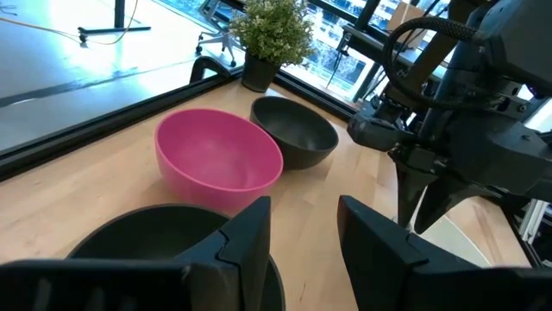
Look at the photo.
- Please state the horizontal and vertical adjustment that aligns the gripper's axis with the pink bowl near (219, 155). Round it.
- 9 cm to the left, then 7 cm down
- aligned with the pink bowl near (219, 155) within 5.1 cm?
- no
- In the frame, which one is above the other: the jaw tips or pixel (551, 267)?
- the jaw tips
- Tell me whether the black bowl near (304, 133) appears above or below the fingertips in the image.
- above
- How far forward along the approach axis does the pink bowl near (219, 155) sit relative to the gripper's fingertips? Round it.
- about 27 cm
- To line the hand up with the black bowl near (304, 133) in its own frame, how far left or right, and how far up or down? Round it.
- 4 cm to the right, then 8 cm down
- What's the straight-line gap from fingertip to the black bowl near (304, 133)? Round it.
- about 42 cm
